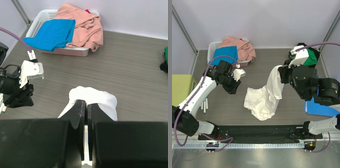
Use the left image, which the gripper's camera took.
The z-distance from the camera to the spot at pixel (106,74) is 65.4 cm.
The segment joining the spot at pixel (37,145) and the spot at pixel (77,105) has a length of 8.4 cm.
Along the camera's viewing axis, the spot at pixel (166,129) is 3.3 cm out.
The spot at pixel (132,85) and the spot at pixel (63,115) are 56.2 cm apart.
The spot at pixel (132,85) has a depth from the camera of 60.7 cm.
The depth at the spot at pixel (63,115) is 9.5 cm.
Of the spot at pixel (77,105) and the spot at pixel (37,145), the one with the larger depth is the spot at pixel (77,105).
From the viewpoint of this photo, the spot at pixel (131,47) is 69.9 cm away.
